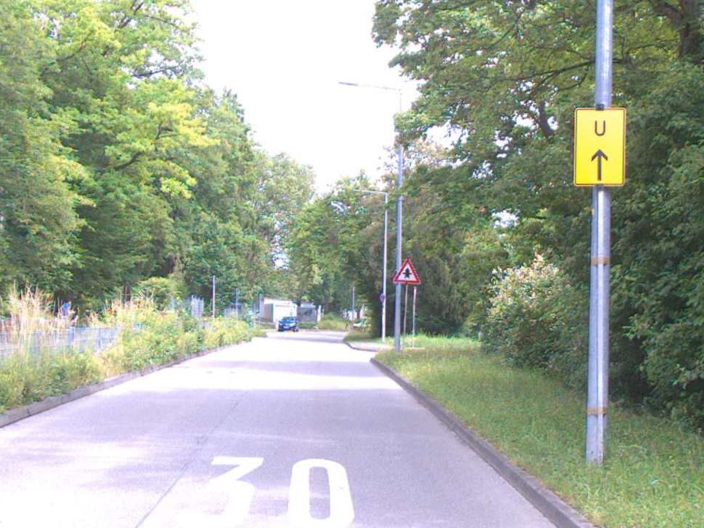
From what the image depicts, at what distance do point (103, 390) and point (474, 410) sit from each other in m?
8.34

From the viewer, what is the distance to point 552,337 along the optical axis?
921 inches

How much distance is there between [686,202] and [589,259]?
4297 mm

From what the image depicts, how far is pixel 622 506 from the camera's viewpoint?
7.73 meters

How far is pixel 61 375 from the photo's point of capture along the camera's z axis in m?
18.2

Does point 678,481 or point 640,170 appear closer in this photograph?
point 678,481

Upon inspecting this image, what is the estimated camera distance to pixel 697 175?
10365 mm

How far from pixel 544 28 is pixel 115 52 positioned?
130 feet

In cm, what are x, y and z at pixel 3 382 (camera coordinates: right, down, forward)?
(-445, 144, 1507)

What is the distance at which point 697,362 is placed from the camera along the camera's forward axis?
11.4 m

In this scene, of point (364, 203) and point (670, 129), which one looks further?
point (364, 203)

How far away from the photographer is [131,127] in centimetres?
5010

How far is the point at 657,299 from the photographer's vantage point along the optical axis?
12.3 metres

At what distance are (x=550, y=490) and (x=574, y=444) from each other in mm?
1998

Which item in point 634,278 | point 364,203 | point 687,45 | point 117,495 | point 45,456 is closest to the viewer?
point 117,495

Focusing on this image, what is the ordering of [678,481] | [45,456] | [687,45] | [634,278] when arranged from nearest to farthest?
[678,481]
[45,456]
[634,278]
[687,45]

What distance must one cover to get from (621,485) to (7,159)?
102 feet

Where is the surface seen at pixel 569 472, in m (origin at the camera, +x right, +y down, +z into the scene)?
(1.79, 1.62, 9.62)

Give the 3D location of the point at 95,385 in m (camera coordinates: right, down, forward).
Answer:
(-4.36, 1.97, 20.03)

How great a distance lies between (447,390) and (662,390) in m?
4.57

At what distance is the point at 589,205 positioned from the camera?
1441 centimetres

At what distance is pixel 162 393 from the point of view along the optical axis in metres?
20.5

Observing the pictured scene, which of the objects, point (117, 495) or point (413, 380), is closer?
point (117, 495)
